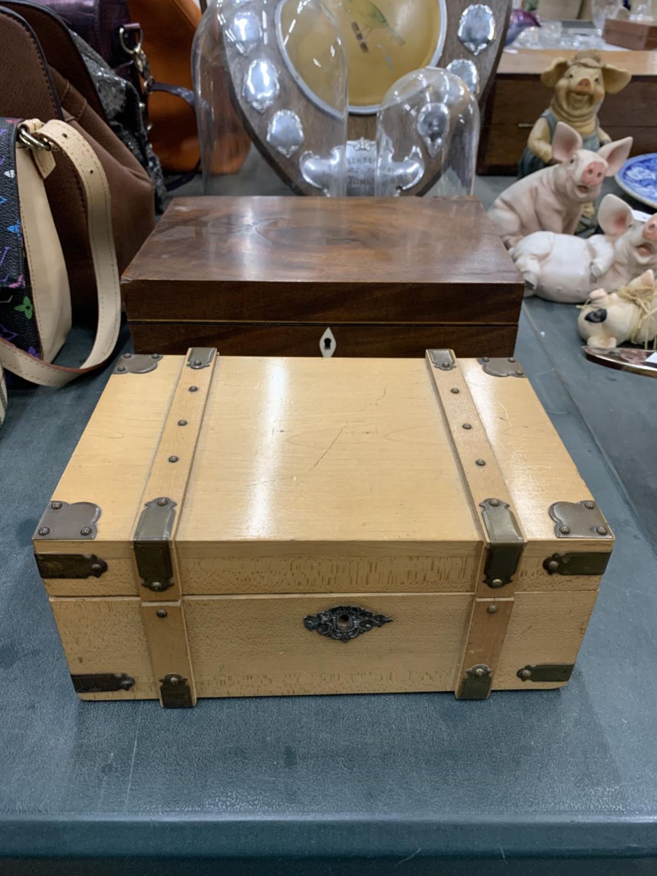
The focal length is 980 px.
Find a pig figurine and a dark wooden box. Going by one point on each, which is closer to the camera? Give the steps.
Pig figurine: pixel (556, 188), depth ~ 88.3 cm
Dark wooden box: pixel (322, 278), depth ~ 67.6 cm
Comparison: 67.6 < 88.3
Closer to the camera: dark wooden box
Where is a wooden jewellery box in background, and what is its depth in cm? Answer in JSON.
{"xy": [319, 533], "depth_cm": 51.2}
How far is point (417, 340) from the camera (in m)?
0.698
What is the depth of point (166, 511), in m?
0.517
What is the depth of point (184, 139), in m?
1.032
